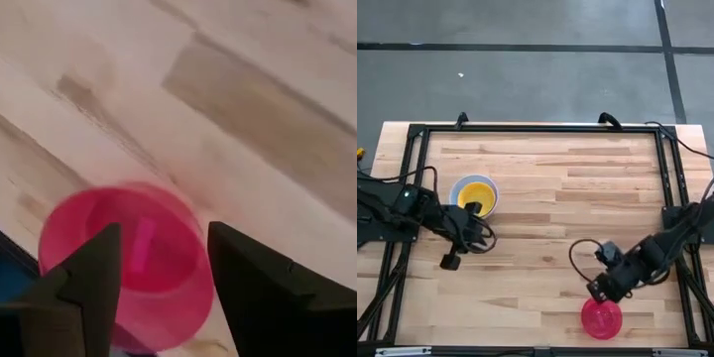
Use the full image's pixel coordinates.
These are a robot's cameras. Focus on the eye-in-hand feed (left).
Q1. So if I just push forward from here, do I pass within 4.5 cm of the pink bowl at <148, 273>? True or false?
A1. False

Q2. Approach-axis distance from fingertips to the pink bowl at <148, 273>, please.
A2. 0.116 m

